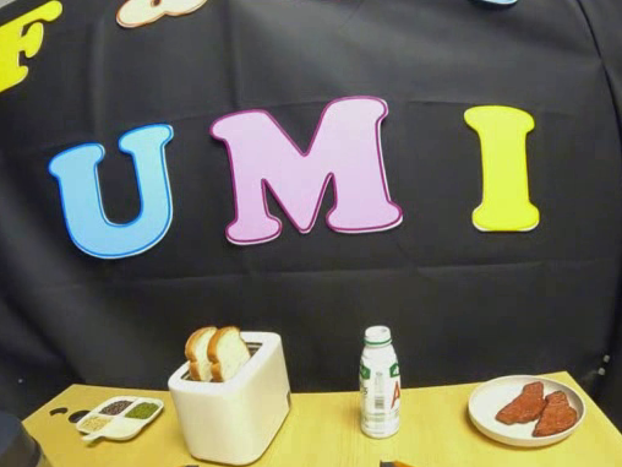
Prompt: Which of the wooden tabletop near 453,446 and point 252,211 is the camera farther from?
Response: I'd go with point 252,211.

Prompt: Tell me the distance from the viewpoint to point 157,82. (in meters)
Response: Point 157,82 sits about 0.786 m away.

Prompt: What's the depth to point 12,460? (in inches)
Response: It's roughly 9.4 in from the lens.

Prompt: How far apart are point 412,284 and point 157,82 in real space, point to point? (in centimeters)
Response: That's roughly 75.9 cm.

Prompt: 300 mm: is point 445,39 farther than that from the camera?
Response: yep

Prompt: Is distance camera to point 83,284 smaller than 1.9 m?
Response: yep

